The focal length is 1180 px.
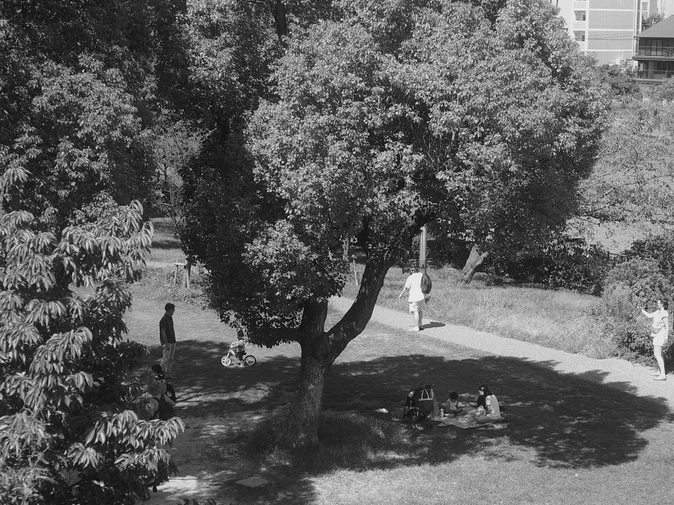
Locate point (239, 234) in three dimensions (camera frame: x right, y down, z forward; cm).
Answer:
(-143, -26, 1769)

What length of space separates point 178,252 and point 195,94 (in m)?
21.9

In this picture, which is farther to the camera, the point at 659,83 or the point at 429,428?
the point at 659,83

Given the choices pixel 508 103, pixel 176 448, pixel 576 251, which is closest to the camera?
pixel 508 103

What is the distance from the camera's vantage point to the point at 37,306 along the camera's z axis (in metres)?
8.62

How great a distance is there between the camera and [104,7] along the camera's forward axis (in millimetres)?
17371

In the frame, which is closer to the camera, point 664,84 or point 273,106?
point 273,106

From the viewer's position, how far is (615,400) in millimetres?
22433

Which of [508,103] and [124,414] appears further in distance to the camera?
[508,103]

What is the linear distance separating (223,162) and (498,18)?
478 centimetres

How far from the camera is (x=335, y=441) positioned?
64.3 ft

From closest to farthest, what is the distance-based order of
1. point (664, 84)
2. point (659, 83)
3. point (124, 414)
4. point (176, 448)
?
point (124, 414), point (176, 448), point (664, 84), point (659, 83)

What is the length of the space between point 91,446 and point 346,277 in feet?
31.9

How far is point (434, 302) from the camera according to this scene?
30.8 metres

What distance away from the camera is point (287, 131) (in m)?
16.6

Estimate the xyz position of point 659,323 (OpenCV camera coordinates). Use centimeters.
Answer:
(664, 145, 2385)

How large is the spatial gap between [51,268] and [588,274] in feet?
87.6

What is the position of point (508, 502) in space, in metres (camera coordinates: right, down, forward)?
(2.52, 3.68, 17.02)

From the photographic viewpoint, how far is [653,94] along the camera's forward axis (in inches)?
2642

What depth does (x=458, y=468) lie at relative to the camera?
61.0 feet

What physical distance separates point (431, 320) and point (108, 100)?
604 inches

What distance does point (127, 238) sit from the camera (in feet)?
32.0

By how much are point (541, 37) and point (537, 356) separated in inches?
388
